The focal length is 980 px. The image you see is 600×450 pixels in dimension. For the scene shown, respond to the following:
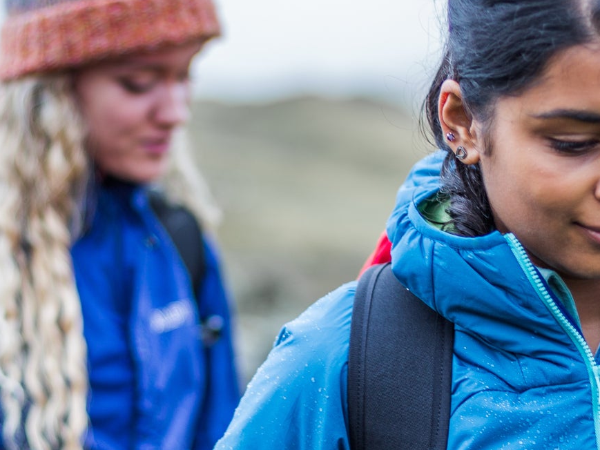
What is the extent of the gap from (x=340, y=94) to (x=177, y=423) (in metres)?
64.8

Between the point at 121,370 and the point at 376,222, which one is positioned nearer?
the point at 121,370

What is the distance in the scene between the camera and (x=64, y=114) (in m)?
3.19

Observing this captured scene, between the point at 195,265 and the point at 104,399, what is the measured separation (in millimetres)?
672

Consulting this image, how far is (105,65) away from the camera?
10.7 ft

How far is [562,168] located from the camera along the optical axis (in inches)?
71.4

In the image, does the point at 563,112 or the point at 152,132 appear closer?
the point at 563,112

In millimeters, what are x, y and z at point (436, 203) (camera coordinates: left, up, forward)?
(-299, 48, 2140)

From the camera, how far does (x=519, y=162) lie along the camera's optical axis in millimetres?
1859

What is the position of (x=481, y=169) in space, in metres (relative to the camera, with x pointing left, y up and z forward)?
(-0.38, 0.12, 2.05)

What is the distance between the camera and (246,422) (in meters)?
1.91

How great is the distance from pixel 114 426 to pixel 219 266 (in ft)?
2.56

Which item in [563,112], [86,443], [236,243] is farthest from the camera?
[236,243]

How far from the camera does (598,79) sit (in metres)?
1.78

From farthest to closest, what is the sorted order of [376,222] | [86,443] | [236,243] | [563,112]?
1. [376,222]
2. [236,243]
3. [86,443]
4. [563,112]

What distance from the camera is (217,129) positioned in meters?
47.2

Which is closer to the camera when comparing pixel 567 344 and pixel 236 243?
pixel 567 344

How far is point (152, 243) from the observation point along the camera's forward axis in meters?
3.26

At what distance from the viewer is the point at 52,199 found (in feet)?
9.96

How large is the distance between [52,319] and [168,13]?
1127 mm

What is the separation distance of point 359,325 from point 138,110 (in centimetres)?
157

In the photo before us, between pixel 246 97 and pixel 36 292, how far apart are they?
6665 centimetres

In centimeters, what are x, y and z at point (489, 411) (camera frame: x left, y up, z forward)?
(-35, -35, 182)
